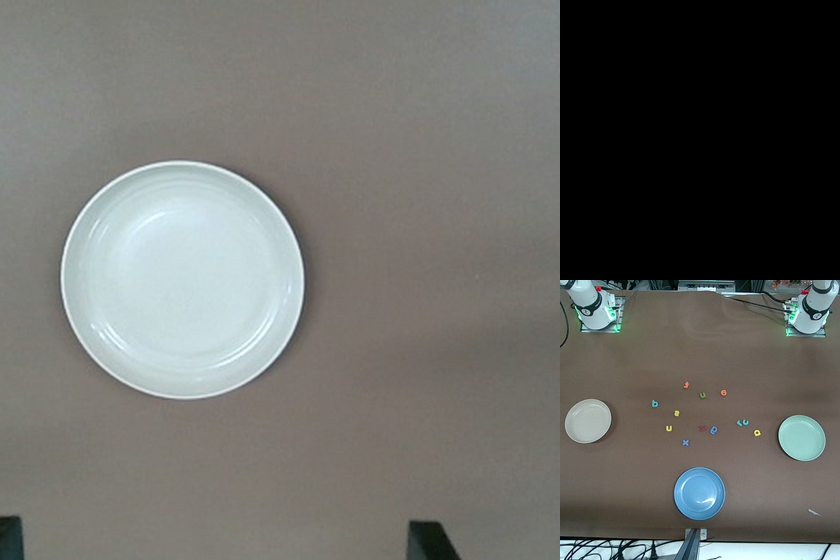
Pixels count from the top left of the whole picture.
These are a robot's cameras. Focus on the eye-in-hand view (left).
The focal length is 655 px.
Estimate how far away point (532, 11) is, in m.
0.512
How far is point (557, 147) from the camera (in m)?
0.535
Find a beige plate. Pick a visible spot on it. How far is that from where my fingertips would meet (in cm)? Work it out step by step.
Where the fingertips would meet: pixel (220, 535), depth ≈ 16.4 cm
Beige plate: pixel (185, 278), depth ≈ 55.4 cm
Ahead = object depth - fingertip depth = 55.4 - 16.4 = 39.0 cm
Right of the fingertips ≈ -5.6 cm
Down from the fingertips ≈ -7.6 cm
Distance = √(ahead² + right² + down²) = √(39.0² + (-5.6)² + (-7.6)²) = 40.1 cm
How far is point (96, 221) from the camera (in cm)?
53.5
